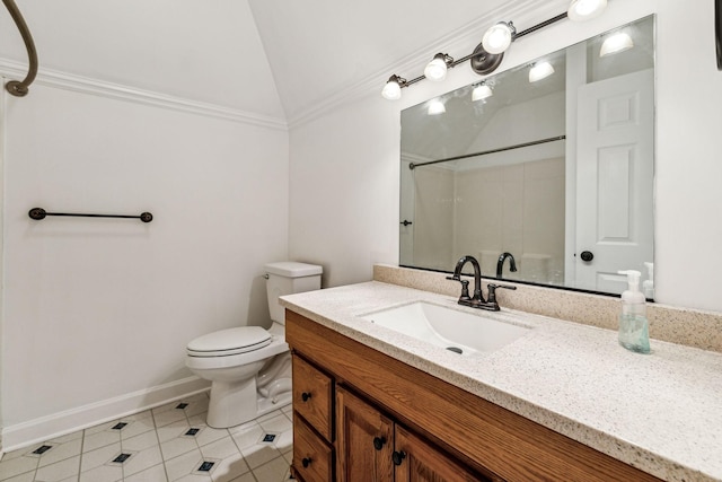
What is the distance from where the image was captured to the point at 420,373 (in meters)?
0.76

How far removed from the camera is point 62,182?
172cm

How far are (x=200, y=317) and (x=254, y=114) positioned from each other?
149cm

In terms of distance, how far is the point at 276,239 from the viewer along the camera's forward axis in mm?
2508

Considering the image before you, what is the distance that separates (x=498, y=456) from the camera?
0.61 metres

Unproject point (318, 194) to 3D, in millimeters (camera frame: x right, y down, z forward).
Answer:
(-296, -323, 2223)

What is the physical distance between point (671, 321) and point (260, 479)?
162 cm

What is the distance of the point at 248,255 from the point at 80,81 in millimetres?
1351

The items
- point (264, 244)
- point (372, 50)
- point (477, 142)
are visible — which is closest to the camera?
point (477, 142)

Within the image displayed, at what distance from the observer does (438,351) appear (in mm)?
761

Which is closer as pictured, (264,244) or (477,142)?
(477,142)

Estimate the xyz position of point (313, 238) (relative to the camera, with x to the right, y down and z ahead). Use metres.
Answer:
(-0.34, -0.02, 2.28)

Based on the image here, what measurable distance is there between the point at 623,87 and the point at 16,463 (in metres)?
2.89

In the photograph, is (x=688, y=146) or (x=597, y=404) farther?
(x=688, y=146)

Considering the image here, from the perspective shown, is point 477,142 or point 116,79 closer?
point 477,142

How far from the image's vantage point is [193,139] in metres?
2.11

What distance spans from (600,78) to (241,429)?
7.31 ft

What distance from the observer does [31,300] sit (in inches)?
65.2

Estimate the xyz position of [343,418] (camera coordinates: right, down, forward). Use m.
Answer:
(-0.06, 0.56, 1.01)

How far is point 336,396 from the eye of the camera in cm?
104

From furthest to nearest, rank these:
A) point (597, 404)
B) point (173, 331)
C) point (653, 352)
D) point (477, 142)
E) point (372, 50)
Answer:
1. point (173, 331)
2. point (372, 50)
3. point (477, 142)
4. point (653, 352)
5. point (597, 404)

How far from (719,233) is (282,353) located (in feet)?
6.60

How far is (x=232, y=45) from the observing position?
2008 millimetres
